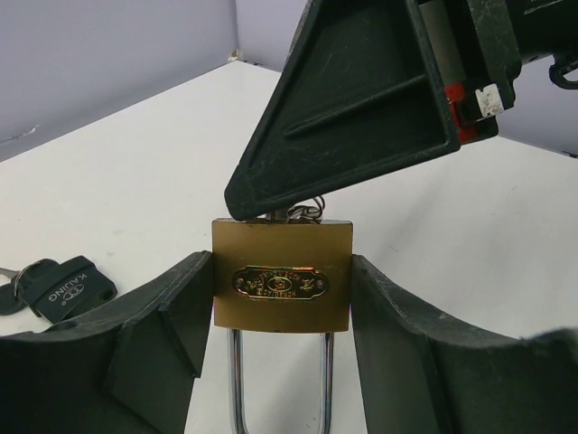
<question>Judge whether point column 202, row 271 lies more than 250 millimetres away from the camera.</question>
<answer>no</answer>
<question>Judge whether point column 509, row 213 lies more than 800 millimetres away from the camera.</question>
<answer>no</answer>
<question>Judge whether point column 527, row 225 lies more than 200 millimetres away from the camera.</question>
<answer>yes</answer>
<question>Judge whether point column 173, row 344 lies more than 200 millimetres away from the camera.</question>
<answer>no</answer>
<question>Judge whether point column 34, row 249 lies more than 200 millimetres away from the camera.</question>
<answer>yes</answer>
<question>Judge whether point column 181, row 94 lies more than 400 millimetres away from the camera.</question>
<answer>yes</answer>
